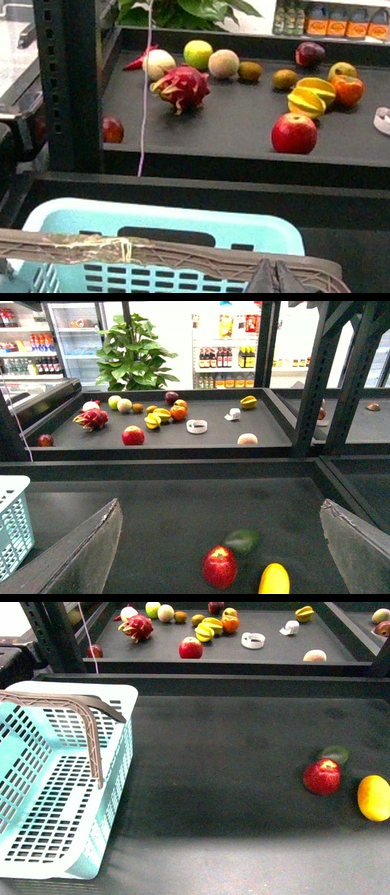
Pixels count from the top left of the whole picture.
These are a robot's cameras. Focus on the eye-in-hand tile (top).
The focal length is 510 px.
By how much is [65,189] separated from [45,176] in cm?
4.1

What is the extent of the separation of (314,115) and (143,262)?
3.167 feet

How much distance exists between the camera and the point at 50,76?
76.9 cm

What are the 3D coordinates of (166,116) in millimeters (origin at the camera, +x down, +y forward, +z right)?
(-69, 1207, -66)

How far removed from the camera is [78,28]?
75.4 centimetres

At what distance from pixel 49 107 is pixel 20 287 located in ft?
1.281

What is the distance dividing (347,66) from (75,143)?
84.6 cm

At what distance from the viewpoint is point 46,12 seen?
716 mm

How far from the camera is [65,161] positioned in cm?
83.9

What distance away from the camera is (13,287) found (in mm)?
448

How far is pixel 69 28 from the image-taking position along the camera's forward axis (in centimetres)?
74.7

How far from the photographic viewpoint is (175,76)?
1197 mm

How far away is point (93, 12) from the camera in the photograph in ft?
2.467

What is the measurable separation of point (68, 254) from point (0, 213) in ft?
1.558

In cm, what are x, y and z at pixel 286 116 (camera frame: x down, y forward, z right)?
(-6.2, 107.8, 19.4)

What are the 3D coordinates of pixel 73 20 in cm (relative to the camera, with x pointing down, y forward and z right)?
(-17.8, 74.4, -17.2)

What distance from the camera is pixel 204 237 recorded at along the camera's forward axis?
0.570 meters

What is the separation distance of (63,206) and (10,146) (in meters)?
0.288
